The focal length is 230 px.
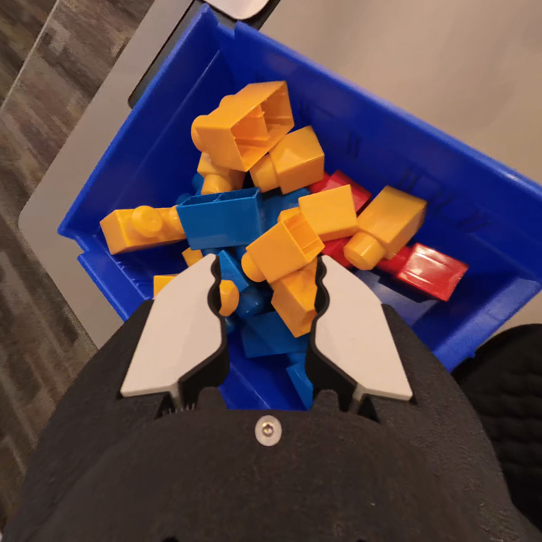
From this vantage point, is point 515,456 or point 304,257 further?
point 515,456

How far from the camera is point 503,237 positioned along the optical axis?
0.132 meters

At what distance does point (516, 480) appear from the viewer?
0.529ft

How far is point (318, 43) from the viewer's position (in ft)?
0.799

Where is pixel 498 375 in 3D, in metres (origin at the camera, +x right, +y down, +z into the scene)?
(0.169, 0.077, 0.169)

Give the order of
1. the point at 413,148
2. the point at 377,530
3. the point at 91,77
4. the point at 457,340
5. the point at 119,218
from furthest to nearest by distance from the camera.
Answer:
the point at 91,77
the point at 119,218
the point at 457,340
the point at 413,148
the point at 377,530

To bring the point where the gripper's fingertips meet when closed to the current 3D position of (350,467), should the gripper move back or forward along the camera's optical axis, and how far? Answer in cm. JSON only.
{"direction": "back", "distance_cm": 10.0}

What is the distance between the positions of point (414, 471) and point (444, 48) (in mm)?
320

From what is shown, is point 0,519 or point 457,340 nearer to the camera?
point 457,340

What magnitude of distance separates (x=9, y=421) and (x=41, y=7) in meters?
2.910

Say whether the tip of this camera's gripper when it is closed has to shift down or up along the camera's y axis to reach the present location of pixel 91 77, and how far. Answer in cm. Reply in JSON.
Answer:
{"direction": "up", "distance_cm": 121.2}

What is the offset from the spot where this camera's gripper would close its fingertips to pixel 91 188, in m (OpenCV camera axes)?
(-0.149, -0.061, 0.045)

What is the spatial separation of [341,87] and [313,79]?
0.071 ft

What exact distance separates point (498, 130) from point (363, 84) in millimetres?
126

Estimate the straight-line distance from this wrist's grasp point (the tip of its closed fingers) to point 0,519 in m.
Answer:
2.684

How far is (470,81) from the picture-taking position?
0.200 meters

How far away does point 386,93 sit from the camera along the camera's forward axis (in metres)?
0.220

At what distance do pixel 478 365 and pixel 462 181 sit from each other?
0.473ft

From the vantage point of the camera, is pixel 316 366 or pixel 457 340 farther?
pixel 457 340

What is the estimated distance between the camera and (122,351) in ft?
0.230

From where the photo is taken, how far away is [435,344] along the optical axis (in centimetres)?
16.0

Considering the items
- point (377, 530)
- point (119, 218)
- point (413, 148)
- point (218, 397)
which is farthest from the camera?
point (119, 218)

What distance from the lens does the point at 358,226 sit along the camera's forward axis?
0.168 m

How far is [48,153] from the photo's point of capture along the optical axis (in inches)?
60.22

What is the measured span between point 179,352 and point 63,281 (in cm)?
38.5

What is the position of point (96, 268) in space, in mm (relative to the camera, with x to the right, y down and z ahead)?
(-143, -2, 186)

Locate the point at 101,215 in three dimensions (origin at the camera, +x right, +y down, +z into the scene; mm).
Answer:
(-156, -51, 209)
